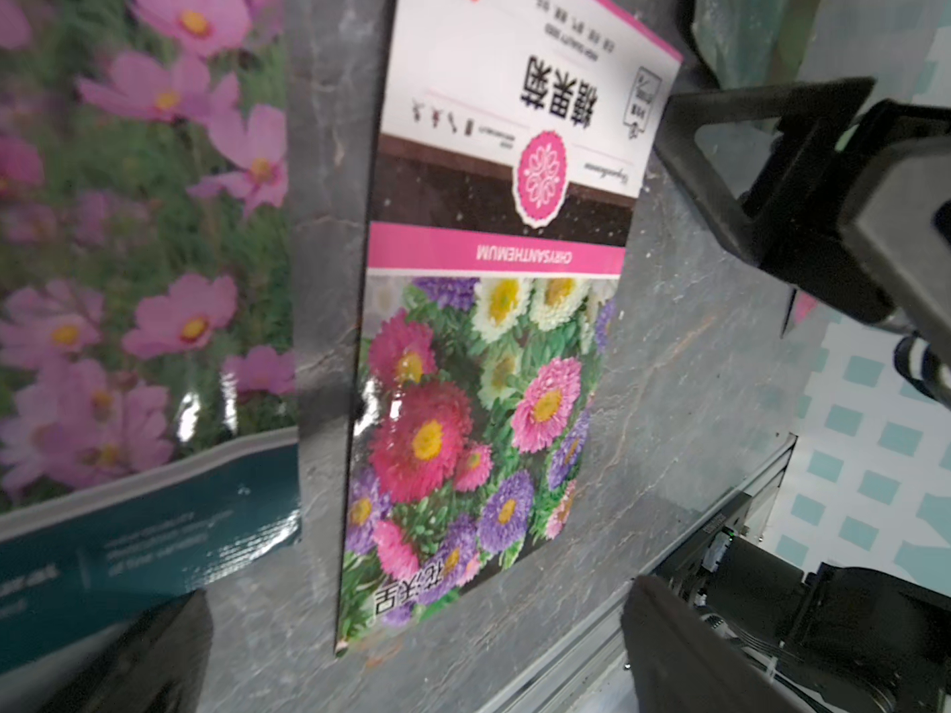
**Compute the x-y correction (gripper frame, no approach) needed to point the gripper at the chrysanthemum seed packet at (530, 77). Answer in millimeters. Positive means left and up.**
(-30, 95)

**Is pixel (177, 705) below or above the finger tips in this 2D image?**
below

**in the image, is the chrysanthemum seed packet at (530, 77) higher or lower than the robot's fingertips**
higher

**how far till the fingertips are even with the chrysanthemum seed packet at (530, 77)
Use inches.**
2.7

